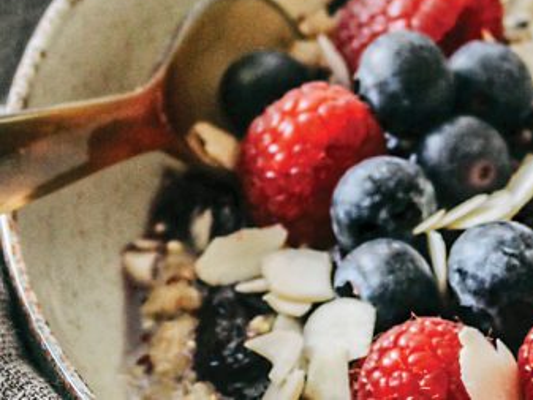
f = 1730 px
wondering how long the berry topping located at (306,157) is about 2.1 cm
